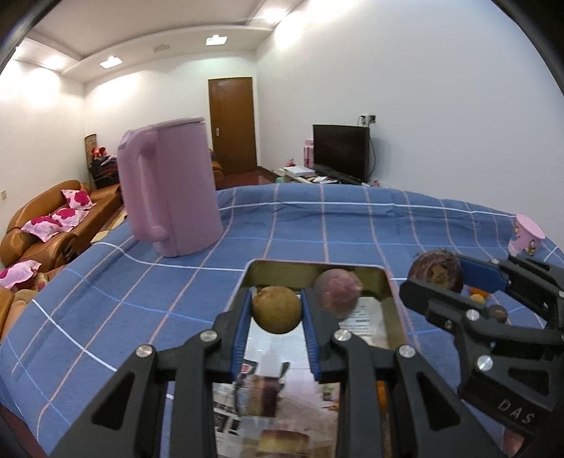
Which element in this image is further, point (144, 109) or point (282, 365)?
point (144, 109)

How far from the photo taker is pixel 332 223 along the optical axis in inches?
14.91

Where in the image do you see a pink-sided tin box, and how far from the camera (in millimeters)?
(317,265), 224 millimeters

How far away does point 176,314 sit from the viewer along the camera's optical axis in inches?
8.52

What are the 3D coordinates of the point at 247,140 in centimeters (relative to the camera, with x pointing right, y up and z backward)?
(-58.4, 204.9, -404.9)

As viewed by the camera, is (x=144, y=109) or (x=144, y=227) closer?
(x=144, y=227)

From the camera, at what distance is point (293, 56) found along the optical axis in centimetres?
207.4

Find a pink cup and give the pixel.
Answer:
[527, 236]

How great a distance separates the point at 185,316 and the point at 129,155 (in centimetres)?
20.3

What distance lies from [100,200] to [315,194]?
3172 millimetres

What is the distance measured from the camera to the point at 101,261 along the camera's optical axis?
271 millimetres

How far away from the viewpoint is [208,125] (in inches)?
141.39

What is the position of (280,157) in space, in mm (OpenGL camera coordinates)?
(69, 1371, -3352)

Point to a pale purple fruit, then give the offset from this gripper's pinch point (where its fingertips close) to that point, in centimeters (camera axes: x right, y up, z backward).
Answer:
(338, 294), offset (5.8, -1.5, -5.8)

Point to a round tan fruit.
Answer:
(277, 312)

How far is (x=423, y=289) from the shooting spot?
9.1 cm

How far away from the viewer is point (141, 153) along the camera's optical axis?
0.756 ft

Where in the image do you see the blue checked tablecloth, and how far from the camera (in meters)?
[317, 226], 0.380 meters

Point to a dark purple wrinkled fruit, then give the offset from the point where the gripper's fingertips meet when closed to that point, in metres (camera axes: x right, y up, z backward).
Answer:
[437,270], offset (0.095, 0.018, 0.031)

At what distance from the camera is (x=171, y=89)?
296.4 centimetres

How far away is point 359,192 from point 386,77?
1462 millimetres

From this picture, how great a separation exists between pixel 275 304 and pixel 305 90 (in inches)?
108.39

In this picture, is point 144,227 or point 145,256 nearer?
point 144,227
